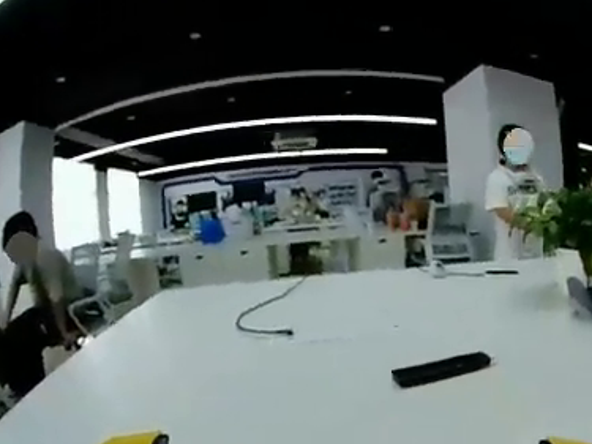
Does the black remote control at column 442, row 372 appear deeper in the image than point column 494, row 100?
No

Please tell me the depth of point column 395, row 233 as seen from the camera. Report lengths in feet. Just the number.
9.0

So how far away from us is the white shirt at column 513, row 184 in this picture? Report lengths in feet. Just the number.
5.2

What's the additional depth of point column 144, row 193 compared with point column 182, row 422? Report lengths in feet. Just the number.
16.1

